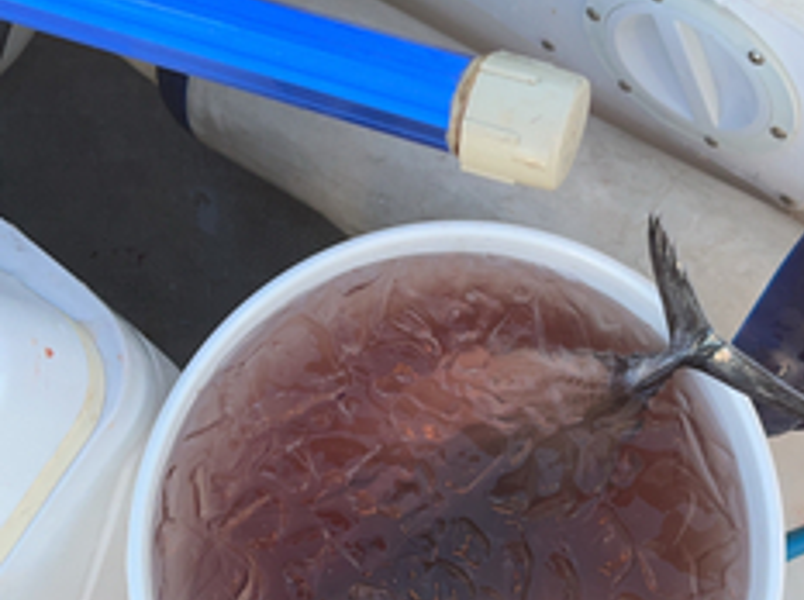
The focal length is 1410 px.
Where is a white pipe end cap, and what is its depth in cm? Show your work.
Pixel: (519, 118)
Edges: (453, 122), (588, 115)
Apparent size = sqrt((588 - 453)^2 + (122 - 115)^2) = 135 px
Physical size: about 5.8 cm
Depth = focal length * physical size / apparent size = 1410 * 5.8 / 135 = 60.6 cm
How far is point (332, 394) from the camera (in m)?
0.768
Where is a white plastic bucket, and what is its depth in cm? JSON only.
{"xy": [750, 494], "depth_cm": 68.9}
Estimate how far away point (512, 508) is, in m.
0.779
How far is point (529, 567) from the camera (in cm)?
76.4
